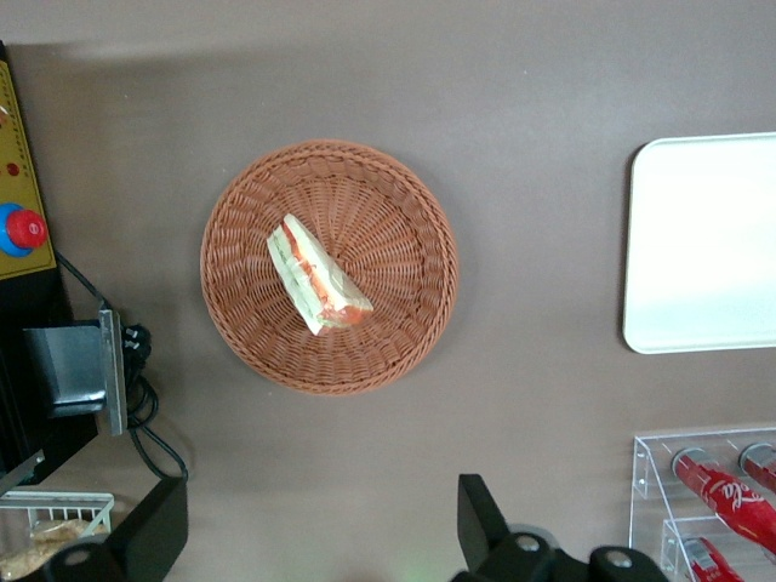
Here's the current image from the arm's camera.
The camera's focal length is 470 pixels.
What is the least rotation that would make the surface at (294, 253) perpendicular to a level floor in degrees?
44
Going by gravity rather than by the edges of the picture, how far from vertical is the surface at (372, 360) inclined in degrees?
41
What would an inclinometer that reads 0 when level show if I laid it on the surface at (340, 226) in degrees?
1
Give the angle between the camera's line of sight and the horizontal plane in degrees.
78
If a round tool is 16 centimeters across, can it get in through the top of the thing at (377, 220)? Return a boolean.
True
